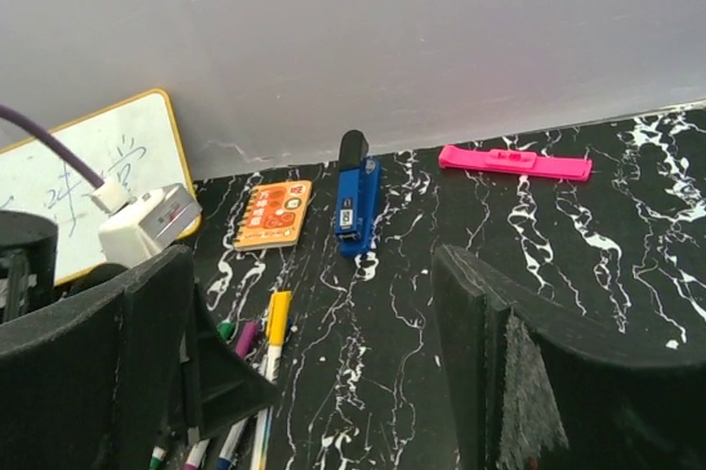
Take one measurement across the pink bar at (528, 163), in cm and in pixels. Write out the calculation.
Real span ≈ 16.0 cm
Opposite edges: (438, 155), (592, 170)
Span in the image = √((592 - 438)² + (170 - 155)²) = 155 px
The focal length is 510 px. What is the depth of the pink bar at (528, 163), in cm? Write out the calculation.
Distance = focal length · real span / span in the image = 510 · 16.0 / 155 = 52.6 cm
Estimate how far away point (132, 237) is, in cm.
28.8
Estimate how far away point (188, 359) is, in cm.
29.9
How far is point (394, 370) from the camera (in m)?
0.42
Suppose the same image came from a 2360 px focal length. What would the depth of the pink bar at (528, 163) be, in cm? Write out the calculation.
Distance = focal length · real span / span in the image = 2360 · 16.0 / 155 = 243.6 cm
